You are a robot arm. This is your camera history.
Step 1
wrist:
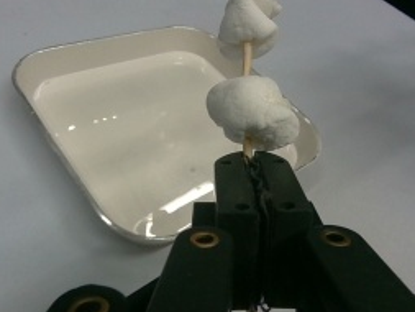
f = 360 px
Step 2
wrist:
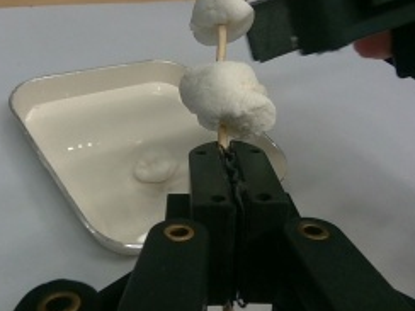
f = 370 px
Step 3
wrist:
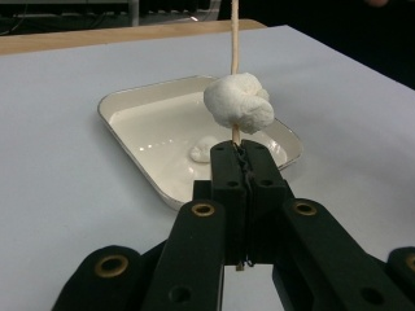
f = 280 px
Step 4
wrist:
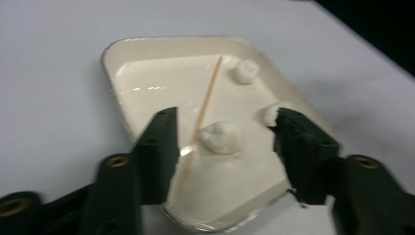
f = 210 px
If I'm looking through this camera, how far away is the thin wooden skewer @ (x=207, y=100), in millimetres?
177
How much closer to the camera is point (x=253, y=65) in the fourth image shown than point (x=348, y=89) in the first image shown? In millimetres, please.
110
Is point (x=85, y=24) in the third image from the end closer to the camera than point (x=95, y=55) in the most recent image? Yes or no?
No.
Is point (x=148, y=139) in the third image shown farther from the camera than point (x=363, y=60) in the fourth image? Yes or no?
No.
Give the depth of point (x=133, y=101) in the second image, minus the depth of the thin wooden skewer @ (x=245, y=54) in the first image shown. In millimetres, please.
145
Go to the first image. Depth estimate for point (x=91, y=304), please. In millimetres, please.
59
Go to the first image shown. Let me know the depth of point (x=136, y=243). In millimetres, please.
173
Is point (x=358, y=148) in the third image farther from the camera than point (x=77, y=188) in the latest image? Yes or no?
Yes.
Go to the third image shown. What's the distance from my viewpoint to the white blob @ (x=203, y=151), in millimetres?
249
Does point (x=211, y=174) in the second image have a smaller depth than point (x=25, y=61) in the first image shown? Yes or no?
Yes.
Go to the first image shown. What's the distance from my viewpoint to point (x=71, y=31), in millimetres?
275
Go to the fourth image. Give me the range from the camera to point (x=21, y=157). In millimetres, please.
110
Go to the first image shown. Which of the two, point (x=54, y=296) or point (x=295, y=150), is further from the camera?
point (x=295, y=150)
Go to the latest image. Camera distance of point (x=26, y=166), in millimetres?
108
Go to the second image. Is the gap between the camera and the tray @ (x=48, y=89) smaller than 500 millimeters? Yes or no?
Yes.
